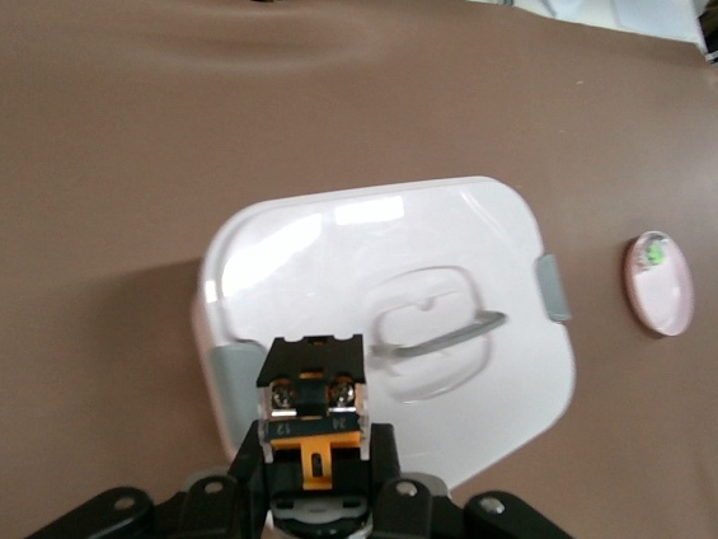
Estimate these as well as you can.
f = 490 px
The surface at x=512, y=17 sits 30 inches from the camera.
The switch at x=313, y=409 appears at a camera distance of 5 inches.
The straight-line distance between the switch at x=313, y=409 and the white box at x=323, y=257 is 9 inches.
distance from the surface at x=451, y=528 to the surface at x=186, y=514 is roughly 2 inches
